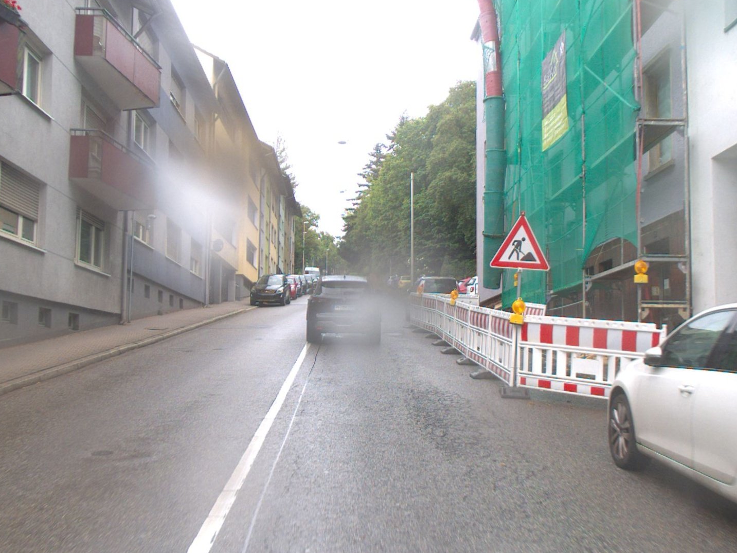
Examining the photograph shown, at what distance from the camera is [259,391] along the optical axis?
11610 mm

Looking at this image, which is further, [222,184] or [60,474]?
[222,184]

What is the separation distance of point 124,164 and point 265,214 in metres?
45.0

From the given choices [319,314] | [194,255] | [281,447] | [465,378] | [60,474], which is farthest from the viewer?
[194,255]

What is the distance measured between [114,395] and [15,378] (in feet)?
7.30

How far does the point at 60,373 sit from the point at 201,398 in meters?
3.66

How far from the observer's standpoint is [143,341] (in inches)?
758

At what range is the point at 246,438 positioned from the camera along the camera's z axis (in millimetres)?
8278

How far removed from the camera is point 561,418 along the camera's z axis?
31.9 feet

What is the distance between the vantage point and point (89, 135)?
1917 cm

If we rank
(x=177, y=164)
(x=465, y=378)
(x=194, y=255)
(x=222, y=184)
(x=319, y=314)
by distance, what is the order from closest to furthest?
(x=465, y=378), (x=319, y=314), (x=177, y=164), (x=194, y=255), (x=222, y=184)

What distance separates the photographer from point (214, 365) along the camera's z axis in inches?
589

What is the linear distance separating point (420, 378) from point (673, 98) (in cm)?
628

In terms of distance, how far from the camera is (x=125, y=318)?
78.0 ft

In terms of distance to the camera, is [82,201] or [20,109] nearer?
[20,109]

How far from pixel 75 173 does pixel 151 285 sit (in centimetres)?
927

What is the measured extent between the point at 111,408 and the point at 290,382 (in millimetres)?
3155

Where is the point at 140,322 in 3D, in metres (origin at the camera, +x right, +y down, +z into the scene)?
(-6.94, 1.33, 25.16)

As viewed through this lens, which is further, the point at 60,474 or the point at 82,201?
the point at 82,201

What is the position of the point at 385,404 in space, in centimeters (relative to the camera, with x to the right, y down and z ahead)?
(22, 154, 1050)

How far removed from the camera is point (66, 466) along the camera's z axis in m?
6.85

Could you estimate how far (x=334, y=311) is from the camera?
760 inches

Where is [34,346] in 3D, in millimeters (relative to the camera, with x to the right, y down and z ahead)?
(-6777, 1347, 16665)
